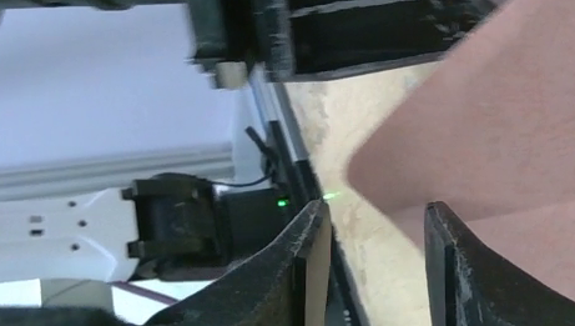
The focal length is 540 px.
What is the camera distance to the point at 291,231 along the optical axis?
0.142m

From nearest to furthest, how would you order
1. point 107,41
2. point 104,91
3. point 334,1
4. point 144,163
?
point 334,1 < point 107,41 < point 104,91 < point 144,163

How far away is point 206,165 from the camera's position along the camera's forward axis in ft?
2.753

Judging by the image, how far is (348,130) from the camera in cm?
37.6

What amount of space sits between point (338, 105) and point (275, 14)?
22.4 cm

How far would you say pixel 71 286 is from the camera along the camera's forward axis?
0.457 meters

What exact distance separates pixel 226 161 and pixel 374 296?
1.684 feet

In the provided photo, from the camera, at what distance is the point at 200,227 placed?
47.0 cm

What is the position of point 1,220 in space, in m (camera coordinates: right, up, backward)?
(-0.196, -0.040, -0.417)

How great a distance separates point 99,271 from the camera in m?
0.441

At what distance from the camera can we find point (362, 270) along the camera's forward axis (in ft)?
1.256

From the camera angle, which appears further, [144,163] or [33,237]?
[144,163]

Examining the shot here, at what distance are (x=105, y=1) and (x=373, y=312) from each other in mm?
268

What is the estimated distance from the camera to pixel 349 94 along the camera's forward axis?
14.40 inches

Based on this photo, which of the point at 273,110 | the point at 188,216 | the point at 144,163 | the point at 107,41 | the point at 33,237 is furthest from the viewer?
the point at 144,163

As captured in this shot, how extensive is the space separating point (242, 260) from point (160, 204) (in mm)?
86

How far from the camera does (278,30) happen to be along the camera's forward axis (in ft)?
0.564

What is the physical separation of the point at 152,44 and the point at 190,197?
292mm

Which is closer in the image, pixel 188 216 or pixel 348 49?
pixel 348 49

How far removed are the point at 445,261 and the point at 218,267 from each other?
37.6 cm

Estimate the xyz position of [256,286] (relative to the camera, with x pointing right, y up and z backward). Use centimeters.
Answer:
(-0.5, -2.2, -10.0)

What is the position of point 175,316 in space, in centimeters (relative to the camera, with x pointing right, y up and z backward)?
(-1.7, -2.3, -8.7)

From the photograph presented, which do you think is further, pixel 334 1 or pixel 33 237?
pixel 33 237
